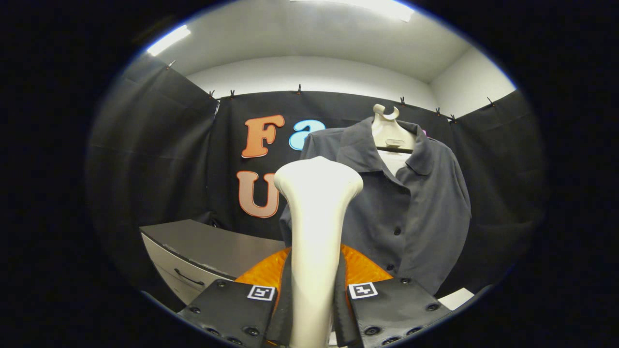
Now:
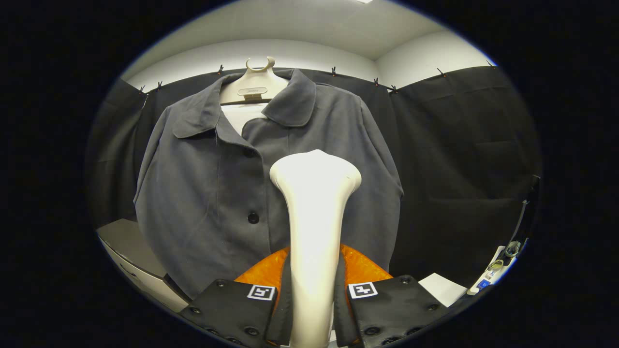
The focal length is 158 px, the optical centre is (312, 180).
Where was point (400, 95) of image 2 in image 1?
[459, 125]
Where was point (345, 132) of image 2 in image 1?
[446, 179]
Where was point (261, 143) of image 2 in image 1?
[407, 184]
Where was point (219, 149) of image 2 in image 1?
[378, 185]
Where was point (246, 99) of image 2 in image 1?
[388, 146]
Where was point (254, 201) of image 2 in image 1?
[400, 221]
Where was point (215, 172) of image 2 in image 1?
[379, 201]
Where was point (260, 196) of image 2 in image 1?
[405, 219]
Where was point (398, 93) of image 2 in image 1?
[457, 122]
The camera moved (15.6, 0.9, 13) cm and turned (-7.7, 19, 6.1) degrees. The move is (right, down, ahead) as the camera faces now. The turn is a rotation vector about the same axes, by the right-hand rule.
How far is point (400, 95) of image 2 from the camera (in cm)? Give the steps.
Same point in image 1: (459, 125)
Lens distortion: too large to triangulate
Estimated depth ≈ 94.9 cm
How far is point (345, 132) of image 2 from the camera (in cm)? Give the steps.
Same point in image 1: (446, 179)
Lens distortion: too large to triangulate
Estimated depth ≈ 22.7 cm
